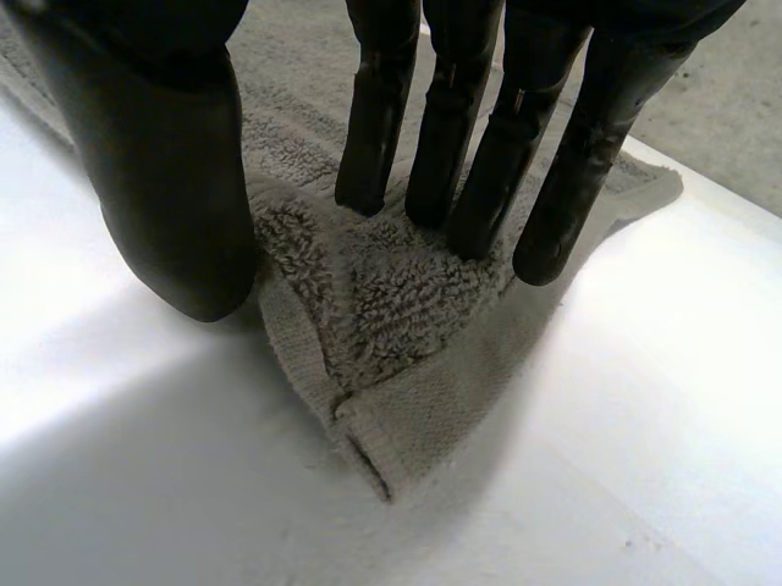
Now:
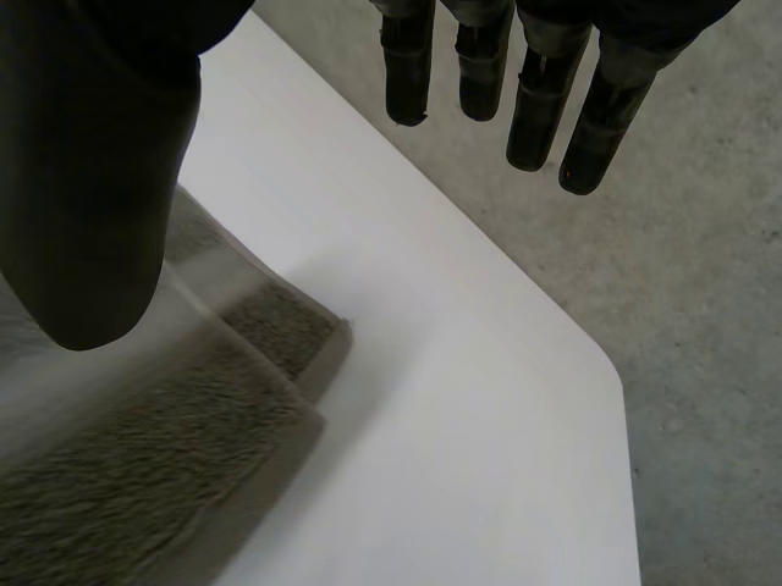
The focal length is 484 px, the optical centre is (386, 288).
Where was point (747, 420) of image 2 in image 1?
out of view
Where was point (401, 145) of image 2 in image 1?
[690, 161]
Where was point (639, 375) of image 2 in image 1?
out of view
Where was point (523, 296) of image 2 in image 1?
out of view
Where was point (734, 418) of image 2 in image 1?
out of view
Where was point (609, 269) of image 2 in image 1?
out of view
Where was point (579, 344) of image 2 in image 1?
out of view
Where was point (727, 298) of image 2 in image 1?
out of view
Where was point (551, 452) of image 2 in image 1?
out of view
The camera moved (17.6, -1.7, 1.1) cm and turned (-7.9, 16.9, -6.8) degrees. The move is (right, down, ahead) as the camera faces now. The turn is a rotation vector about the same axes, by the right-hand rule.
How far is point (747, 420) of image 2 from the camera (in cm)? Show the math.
Match in image 1: out of view, so can't triangulate
Depth by eye ~ 56.5 cm
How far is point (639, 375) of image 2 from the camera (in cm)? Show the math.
Match in image 1: out of view, so can't triangulate
Depth by eye ~ 59.1 cm
